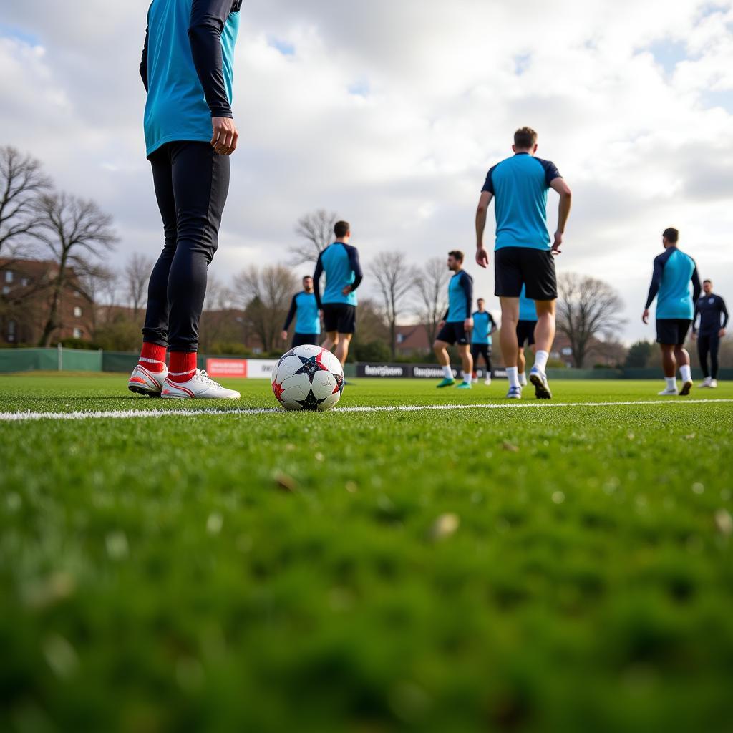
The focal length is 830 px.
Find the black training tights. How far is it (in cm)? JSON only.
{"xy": [185, 239], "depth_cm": 292.6}
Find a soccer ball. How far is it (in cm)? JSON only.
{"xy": [308, 379], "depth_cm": 289.3}
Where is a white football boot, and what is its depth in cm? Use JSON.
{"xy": [197, 389], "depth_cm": 299.4}
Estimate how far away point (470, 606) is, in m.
1.457
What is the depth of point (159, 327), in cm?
312.4
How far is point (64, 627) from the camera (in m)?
1.420
